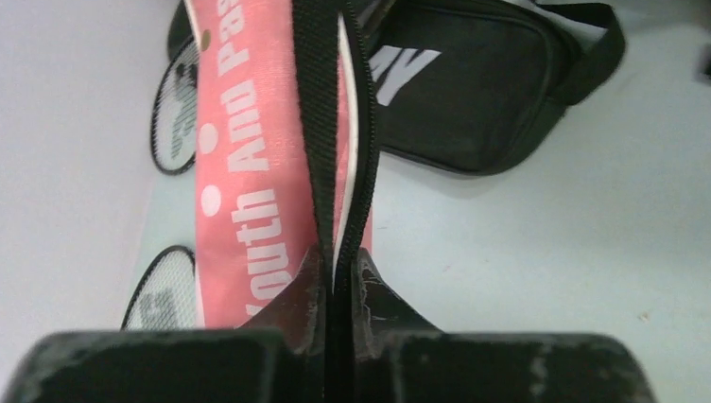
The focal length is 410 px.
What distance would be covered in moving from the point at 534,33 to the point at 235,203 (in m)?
0.195

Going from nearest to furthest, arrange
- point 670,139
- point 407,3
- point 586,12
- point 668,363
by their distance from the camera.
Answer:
point 668,363, point 670,139, point 586,12, point 407,3

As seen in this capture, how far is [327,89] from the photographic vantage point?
135 mm

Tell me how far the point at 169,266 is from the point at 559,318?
0.457 metres

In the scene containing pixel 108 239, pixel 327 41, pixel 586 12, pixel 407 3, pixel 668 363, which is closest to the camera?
pixel 327 41

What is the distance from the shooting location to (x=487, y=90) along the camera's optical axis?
25.1 centimetres

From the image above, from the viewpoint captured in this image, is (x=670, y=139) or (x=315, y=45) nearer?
(x=315, y=45)

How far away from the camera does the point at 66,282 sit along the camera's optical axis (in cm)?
56.3

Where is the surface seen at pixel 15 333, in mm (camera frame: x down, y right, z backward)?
(173, -445, -519)

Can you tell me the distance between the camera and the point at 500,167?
0.236 meters

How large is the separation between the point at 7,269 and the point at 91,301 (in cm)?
11.1

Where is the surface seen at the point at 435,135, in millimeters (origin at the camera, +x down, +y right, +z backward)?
(-44, 53, -271)

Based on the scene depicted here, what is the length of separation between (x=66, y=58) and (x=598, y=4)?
2.171 feet

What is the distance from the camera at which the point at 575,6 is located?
0.228 m

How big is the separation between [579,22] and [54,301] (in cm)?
67.5

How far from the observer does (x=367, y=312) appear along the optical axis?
8.5cm

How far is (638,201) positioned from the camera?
19.7 cm

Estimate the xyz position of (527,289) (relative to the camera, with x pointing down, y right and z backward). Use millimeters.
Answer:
(48, 93, -221)

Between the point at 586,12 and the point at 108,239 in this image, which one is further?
the point at 108,239

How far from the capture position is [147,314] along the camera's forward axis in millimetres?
522

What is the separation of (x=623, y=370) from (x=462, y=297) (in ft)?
0.725

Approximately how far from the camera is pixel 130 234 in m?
0.626

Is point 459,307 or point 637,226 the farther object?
point 459,307
